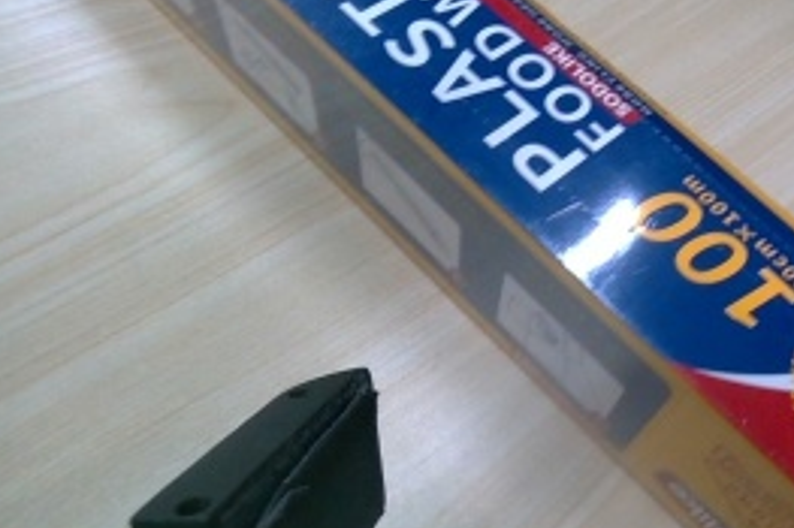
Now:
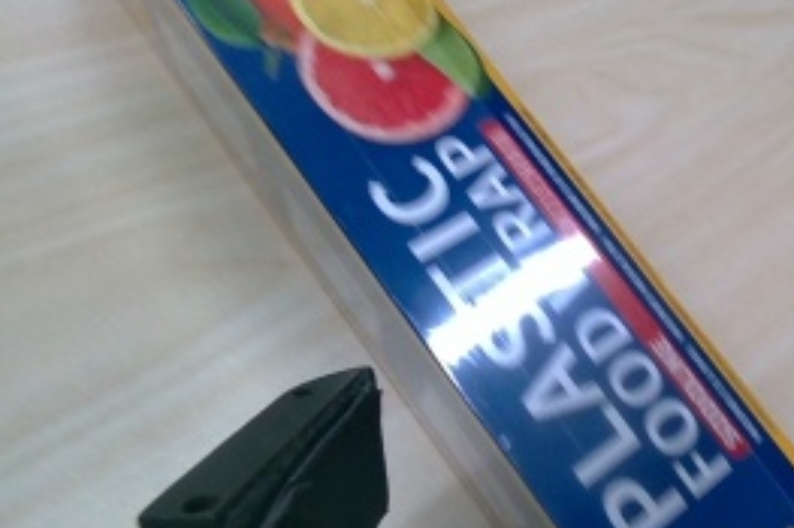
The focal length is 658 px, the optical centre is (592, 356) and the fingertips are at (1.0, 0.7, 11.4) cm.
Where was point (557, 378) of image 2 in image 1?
[461, 74]
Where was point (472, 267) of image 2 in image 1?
[378, 1]
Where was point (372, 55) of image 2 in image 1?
out of view
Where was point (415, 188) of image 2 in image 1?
out of view
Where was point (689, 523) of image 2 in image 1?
[589, 166]
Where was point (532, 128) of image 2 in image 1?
out of view
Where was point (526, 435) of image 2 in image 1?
[437, 114]
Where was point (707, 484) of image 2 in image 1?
[604, 141]
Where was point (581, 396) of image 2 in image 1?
[483, 85]
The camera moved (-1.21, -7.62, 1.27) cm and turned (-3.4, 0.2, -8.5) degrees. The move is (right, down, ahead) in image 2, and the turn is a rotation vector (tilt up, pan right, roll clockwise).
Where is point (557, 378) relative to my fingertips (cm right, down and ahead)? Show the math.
Match in image 1: (461, 74)
Lens distortion: small
Without the rotation = (461, 74) rotated by (3.4, -0.2, 8.5) degrees = (502, 9)
Parallax in y = 9 - 378 = -369 px
Pixels from centre = 9 - 356 = -347 px
Depth = (focal length * move down - pixels from centre * move ahead) / parallax = (658 * (-7.62) - (-347) * 1.27) / (-369) = (-5013.96 - (-440.69)) / (-369) = -4573.27 / (-369) = 12.4 cm
Right of the camera = (x - centre x) * depth / focal length = (557 - 592) * 12.4 / 658 = -0.7 cm
Down from the camera = (y - centre y) * depth / focal length = (378 - 356) * 12.4 / 658 = 0.4 cm
Offset = (right, down, depth) - fingertips = (-0.7, 0.4, 12.4) - (1.0, 0.7, 11.4) = (-1.7, -0.3, 1.0) cm
Between the fingers? maybe
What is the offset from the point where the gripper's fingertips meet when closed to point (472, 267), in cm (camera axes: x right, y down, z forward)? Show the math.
Match in image 1: (378, 1)
Lens distortion: small
Without the rotation = (378, 1) rotated by (3.4, -0.2, 8.5) degrees = (428, -81)
Parallax in y = -81 - 267 = -348 px
Pixels from centre = -81 - 356 = -437 px
Depth = (focal length * move down - pixels from centre * move ahead) / parallax = (658 * (-7.62) - (-437) * 1.27) / (-348) = (-5013.96 - (-554.99)) / (-348) = -4458.97 / (-348) = 12.8 cm
Right of the camera = (x - centre x) * depth / focal length = (472 - 592) * 12.8 / 658 = -2.3 cm
Down from the camera = (y - centre y) * depth / focal length = (267 - 356) * 12.8 / 658 = -1.7 cm
Offset = (right, down, depth) - fingertips = (-2.3, -1.7, 12.8) - (1.0, 0.7, 11.4) = (-3.3, -2.4, 1.4) cm
Between the fingers? no
